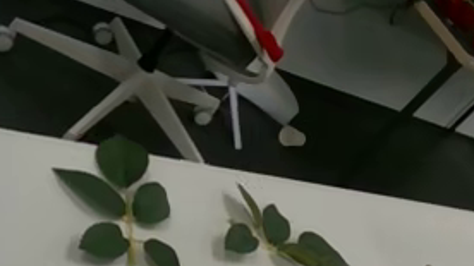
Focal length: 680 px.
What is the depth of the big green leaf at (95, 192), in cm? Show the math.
Real size ≈ 4.9 cm
Edges: (74, 170), (120, 217)
Apparent size = √((120 − 74)² + (217 − 170)²) = 66 px
Distance from the camera = focal length × real size ÷ apparent size = 680 × 4.9 ÷ 66 = 50.5 cm
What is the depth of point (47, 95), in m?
1.769
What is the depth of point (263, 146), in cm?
233.0
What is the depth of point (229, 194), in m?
0.615
